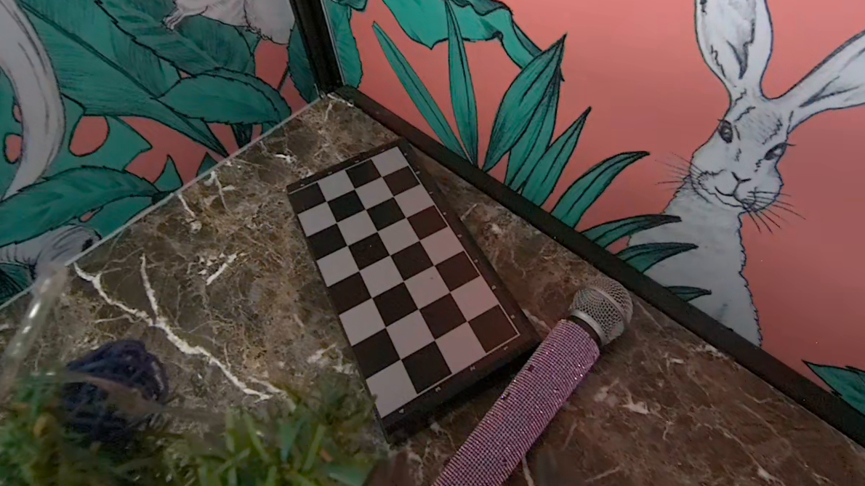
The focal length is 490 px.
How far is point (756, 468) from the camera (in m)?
0.37
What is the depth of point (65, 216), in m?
0.55
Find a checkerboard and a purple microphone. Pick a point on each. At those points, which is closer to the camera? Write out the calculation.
Checkerboard: at (435, 324), depth: about 42.2 cm
Purple microphone: at (551, 375), depth: about 38.2 cm
Depths: 38.2 < 42.2
Answer: purple microphone
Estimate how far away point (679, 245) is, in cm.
45.4
